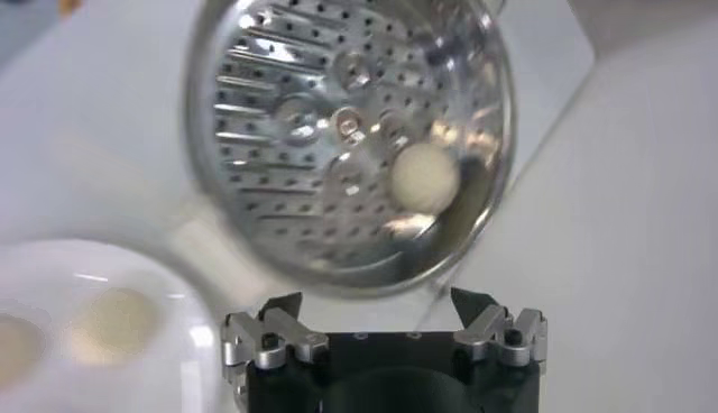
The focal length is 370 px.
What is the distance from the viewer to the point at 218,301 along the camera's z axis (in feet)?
1.516

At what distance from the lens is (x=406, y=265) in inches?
14.22

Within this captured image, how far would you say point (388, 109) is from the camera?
379 millimetres

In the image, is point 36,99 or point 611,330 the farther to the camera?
point 611,330

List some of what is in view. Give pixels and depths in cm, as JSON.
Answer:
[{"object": "tray", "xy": [281, 168], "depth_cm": 33.8}, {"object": "plate", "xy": [66, 269], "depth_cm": 38.5}, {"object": "baozi", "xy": [424, 177], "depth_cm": 35.7}]

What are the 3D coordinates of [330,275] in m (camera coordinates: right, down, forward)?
(-0.029, 0.056, 0.336)

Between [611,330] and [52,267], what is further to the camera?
[611,330]

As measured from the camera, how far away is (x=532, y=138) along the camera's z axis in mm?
672

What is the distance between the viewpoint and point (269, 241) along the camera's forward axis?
0.342m

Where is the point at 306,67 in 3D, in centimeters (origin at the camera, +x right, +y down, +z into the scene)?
(-5.1, -13.4, 34.1)

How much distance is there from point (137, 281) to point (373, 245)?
26.8 cm

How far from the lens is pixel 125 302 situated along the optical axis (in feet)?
1.353

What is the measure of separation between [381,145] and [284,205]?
0.385 ft

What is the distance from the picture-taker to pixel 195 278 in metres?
0.449

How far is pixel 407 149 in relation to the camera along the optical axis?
0.373 m

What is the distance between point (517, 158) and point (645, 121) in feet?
0.629

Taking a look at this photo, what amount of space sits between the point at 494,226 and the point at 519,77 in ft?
0.868
